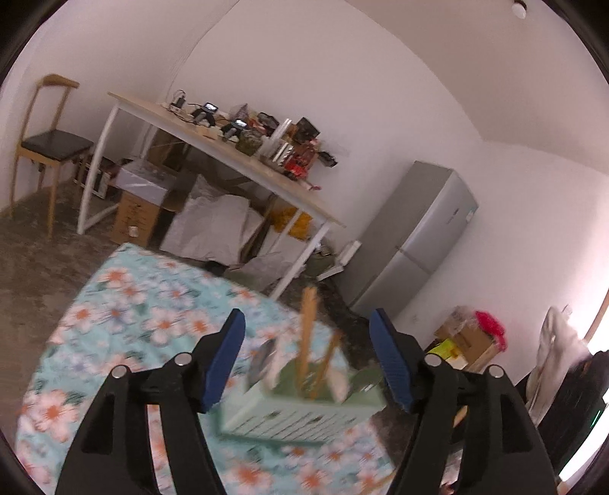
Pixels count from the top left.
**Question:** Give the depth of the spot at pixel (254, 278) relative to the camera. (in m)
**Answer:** 1.230 meters

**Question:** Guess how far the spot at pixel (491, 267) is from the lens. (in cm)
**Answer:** 154.5 centimeters

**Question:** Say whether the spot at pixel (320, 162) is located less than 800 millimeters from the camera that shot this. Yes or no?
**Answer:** no

